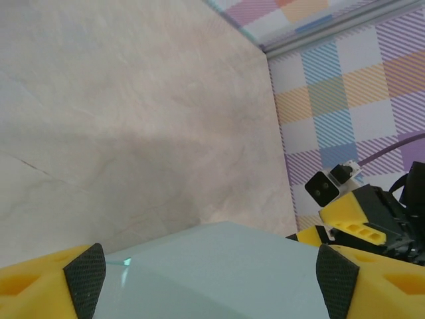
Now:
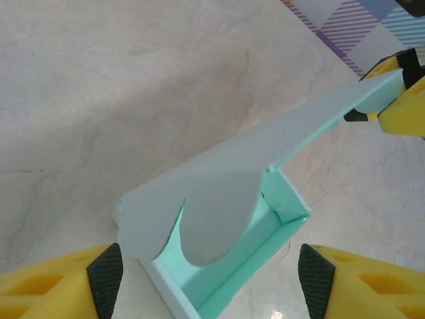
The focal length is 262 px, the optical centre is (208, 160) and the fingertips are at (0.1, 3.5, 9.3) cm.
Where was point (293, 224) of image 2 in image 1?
out of view
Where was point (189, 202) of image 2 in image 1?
out of view
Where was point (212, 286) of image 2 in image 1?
out of view
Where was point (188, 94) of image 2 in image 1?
[194, 161]
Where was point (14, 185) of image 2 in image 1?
[11, 176]
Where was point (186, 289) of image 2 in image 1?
out of view
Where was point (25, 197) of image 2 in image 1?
[14, 196]
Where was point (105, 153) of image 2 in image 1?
[109, 184]
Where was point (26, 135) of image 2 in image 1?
[52, 126]
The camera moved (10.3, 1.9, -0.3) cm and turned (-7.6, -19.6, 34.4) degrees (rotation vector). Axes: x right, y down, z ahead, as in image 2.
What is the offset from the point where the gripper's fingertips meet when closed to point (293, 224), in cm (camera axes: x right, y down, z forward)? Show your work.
Same point in image 1: out of view, so can't triangulate
Depth by eye: about 26.0 cm
Right of the camera = (x - centre x) * depth / focal length = (293 - 208) * 26.0 / 262 = 8.4 cm
Down from the camera = (y - centre y) * depth / focal length = (224 - 160) * 26.0 / 262 = 6.4 cm
From the fingertips = (right, down, depth) - fingertips = (8.4, 6.4, 26.0) - (0.1, 3.5, 9.3) = (8.3, 2.9, 16.7) cm
Between the fingers? no
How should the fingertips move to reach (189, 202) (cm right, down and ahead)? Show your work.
Same point in image 1: out of view, so can't triangulate
Depth by eye: about 10.4 cm
Right of the camera = (x - centre x) * depth / focal length = (189 - 208) * 10.4 / 262 = -0.8 cm
Down from the camera = (y - centre y) * depth / focal length = (202 - 160) * 10.4 / 262 = 1.7 cm
From the fingertips = (right, down, depth) - fingertips = (-0.8, 1.7, 10.4) - (0.1, 3.5, 9.3) = (-0.9, -1.8, 1.1) cm
Between the fingers? no
